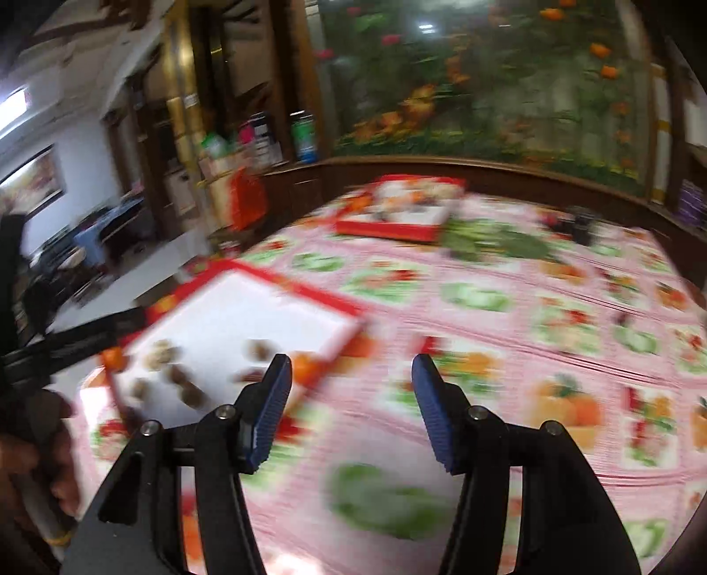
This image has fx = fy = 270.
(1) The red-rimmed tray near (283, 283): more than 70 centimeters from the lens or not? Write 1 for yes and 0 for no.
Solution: 0
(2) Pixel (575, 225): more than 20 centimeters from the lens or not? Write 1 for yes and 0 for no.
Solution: 1
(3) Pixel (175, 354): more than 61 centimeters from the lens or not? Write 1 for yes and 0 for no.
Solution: 0
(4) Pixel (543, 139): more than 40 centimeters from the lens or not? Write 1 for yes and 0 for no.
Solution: 1
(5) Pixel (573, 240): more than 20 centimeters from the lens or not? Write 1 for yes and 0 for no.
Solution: 1
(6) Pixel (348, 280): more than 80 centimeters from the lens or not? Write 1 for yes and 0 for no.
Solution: 0
